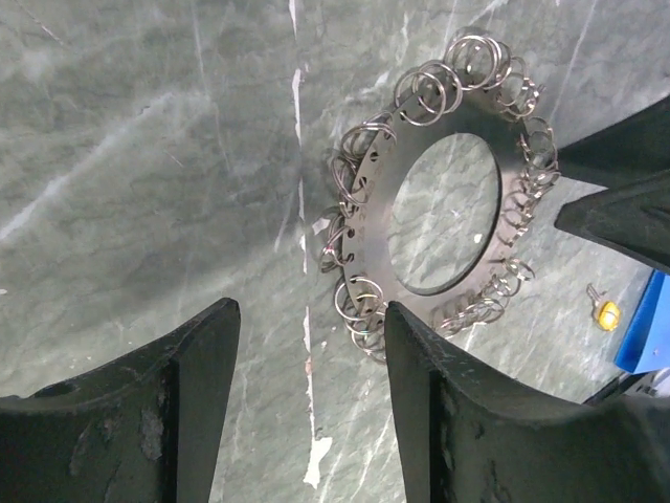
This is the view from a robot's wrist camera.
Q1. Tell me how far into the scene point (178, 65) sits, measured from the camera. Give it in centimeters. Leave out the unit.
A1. 14.2

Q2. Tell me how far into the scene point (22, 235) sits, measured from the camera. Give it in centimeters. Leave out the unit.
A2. 13.2

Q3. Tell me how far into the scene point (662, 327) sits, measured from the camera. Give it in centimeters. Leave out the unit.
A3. 46.7

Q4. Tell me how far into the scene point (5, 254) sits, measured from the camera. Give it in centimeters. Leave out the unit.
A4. 13.0

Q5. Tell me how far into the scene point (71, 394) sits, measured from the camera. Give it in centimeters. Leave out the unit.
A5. 7.3

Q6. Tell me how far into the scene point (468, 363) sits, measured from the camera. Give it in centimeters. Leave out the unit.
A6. 9.2

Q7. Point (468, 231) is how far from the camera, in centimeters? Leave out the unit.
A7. 25.5

